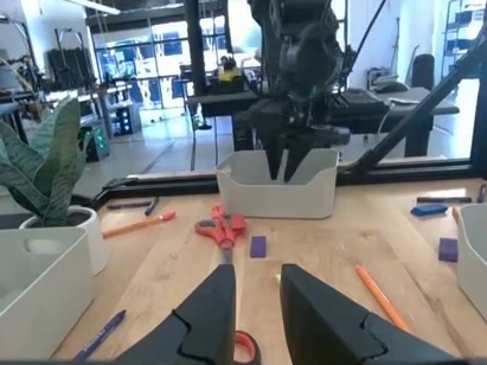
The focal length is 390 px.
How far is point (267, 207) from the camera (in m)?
0.593
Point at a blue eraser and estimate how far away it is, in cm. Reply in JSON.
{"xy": [431, 209], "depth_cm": 57.7}
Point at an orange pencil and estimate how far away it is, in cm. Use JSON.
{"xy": [390, 309], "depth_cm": 36.7}
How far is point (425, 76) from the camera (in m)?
2.247
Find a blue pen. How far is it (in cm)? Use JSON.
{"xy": [95, 343], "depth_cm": 36.5}
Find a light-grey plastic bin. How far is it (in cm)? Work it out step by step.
Position in the image: (256, 196)
Edges: (218, 184), (334, 184)
Size in pixels = 334 - 218 = 116 px
Physical size ≈ 17.4 cm
Depth = focal length · physical size / size in pixels = 390 · 17.4 / 116 = 58.5 cm
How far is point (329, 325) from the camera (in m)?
0.069
